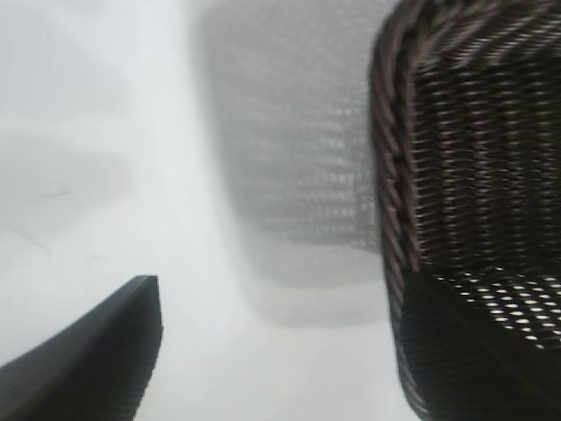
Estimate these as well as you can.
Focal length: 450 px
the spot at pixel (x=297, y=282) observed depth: 30.2 centimeters
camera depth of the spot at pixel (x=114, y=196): 28.2 centimeters
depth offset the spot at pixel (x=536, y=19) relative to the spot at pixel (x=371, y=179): -5.6 centimeters
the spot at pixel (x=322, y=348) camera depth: 31.1 centimeters
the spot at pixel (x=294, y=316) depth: 30.5 centimeters
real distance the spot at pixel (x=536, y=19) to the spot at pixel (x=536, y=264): 15.1 centimeters
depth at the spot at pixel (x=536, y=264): 29.6 centimeters
